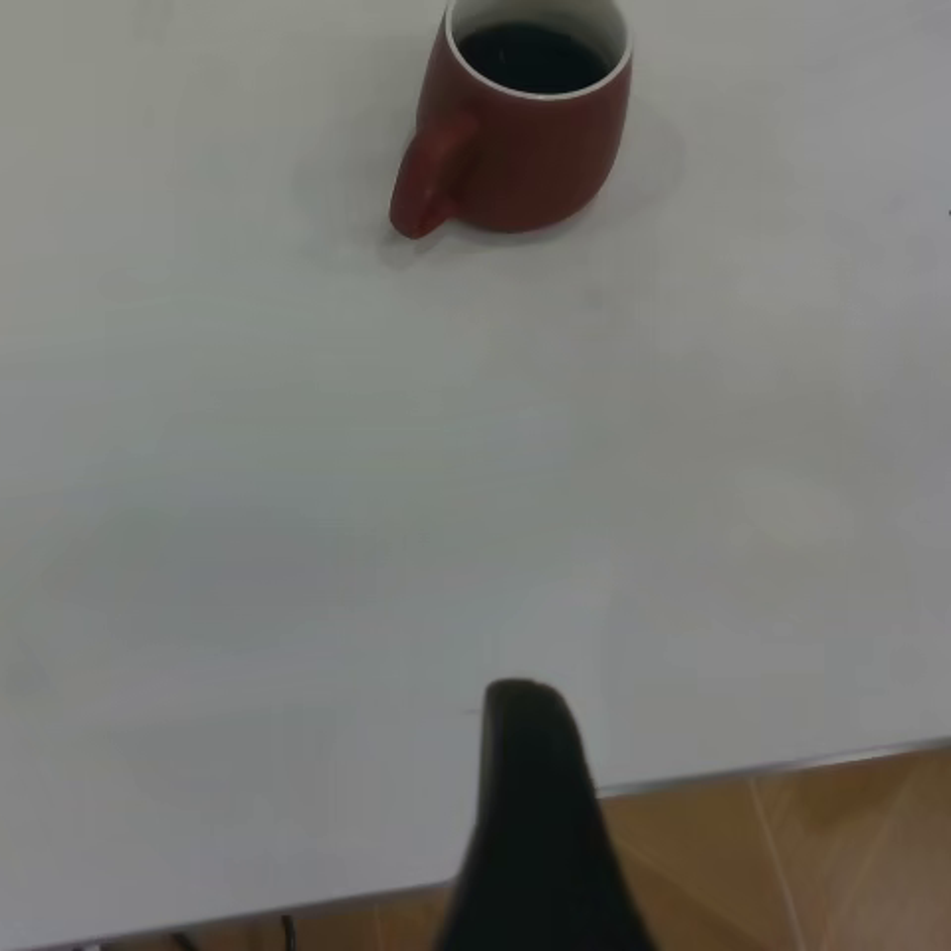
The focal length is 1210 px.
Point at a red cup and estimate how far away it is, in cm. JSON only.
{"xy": [500, 159], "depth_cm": 51.5}
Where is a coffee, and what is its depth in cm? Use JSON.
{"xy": [526, 58], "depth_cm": 54.3}
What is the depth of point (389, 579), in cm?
50.3
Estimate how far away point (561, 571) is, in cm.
50.3
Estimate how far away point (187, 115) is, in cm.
59.3
